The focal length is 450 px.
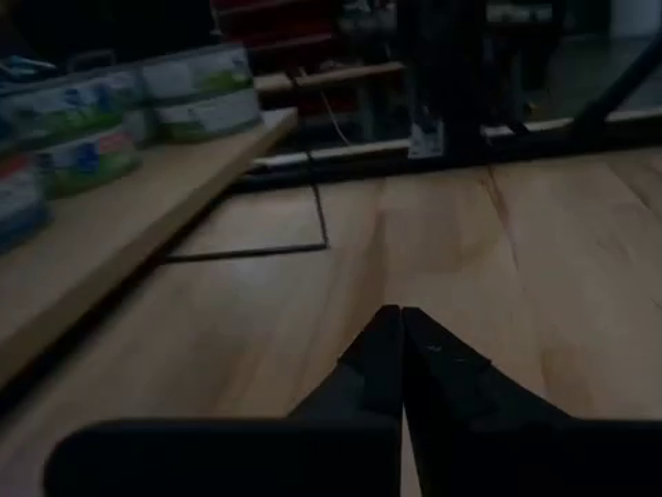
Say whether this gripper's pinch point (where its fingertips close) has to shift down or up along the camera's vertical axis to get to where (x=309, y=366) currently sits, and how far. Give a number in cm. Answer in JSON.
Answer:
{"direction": "down", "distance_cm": 6.4}

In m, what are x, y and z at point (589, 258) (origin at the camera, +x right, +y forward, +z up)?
(0.220, 0.362, -0.009)

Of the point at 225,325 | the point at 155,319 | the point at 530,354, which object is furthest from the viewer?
the point at 155,319

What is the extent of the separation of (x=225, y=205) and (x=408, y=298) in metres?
0.384

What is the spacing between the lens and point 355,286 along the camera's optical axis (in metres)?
0.400

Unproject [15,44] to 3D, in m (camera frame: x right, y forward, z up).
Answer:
(-2.513, 3.779, 1.629)

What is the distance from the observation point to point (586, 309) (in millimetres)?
308

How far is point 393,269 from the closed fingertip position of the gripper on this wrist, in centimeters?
30.7

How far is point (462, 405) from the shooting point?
61mm

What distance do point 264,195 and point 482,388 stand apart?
2.055 ft

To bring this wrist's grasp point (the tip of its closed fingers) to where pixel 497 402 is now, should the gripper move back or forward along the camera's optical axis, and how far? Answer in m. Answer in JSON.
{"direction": "back", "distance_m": 0.048}

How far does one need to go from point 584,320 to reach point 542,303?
33 millimetres

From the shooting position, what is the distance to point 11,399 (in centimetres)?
36.2

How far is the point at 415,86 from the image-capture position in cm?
59.1

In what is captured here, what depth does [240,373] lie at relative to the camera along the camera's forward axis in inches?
13.01

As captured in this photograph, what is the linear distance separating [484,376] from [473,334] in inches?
10.17

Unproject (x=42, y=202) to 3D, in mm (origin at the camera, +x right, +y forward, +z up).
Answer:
(-148, 241, 24)

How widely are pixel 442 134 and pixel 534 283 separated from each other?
324 millimetres

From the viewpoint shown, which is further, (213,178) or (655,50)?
(655,50)

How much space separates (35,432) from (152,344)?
97 millimetres

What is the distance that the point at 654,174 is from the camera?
0.475 m

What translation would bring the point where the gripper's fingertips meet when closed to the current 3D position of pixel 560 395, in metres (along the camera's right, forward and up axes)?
(0.115, 0.142, -0.066)

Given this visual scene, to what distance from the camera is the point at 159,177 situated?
0.293 m

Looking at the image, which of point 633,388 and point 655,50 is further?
point 655,50

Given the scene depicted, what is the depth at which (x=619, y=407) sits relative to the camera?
9.19 inches

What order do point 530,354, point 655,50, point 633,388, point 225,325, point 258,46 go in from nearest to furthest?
point 633,388
point 530,354
point 225,325
point 655,50
point 258,46
